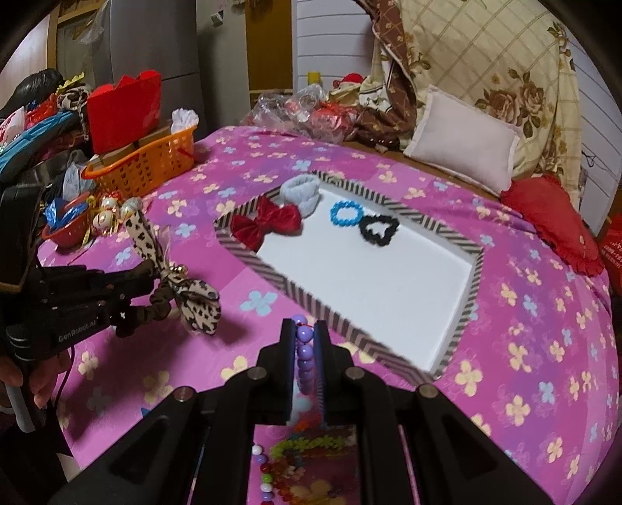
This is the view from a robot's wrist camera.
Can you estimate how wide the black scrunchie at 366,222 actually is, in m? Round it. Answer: ~0.06 meters
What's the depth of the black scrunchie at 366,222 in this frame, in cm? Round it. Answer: ~35 centimeters
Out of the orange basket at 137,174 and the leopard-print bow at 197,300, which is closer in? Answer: the leopard-print bow
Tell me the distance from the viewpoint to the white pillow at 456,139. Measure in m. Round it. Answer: ~0.60 meters
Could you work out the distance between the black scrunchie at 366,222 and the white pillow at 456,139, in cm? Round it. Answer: ~63 centimeters
